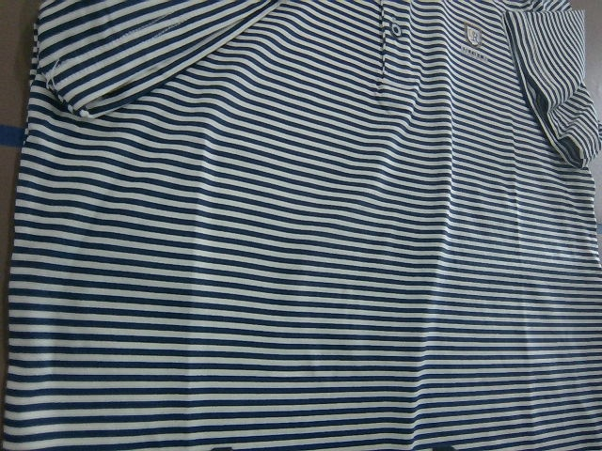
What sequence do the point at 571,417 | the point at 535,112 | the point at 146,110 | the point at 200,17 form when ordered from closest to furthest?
the point at 146,110 → the point at 200,17 → the point at 571,417 → the point at 535,112

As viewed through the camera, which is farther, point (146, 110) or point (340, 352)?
point (340, 352)

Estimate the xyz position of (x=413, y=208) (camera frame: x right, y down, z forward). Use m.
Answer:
(0.080, -0.014, 0.312)

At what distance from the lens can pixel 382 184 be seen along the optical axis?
0.302 meters

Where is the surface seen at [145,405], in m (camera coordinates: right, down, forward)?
(-0.077, 0.087, 0.214)

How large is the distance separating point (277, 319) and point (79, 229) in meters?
0.115

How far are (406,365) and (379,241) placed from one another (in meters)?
0.084

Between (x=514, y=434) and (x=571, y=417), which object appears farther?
(x=571, y=417)

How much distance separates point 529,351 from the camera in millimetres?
345

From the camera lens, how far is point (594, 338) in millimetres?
387

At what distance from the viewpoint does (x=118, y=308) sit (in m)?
0.216

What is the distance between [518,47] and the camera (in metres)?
0.405

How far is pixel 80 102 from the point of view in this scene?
0.710 ft

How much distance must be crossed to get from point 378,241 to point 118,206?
0.163 meters

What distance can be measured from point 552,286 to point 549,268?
0.015m

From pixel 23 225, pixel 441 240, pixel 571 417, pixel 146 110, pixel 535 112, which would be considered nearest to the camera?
pixel 23 225

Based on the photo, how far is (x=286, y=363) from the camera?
25.1cm

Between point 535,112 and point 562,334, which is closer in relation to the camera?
point 562,334

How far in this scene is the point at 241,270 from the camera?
24.7 cm

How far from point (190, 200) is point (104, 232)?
46 millimetres

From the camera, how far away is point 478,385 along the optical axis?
0.315 meters

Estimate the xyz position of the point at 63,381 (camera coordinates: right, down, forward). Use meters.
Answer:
(-0.109, 0.071, 0.200)

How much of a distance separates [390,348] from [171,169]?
0.176 metres
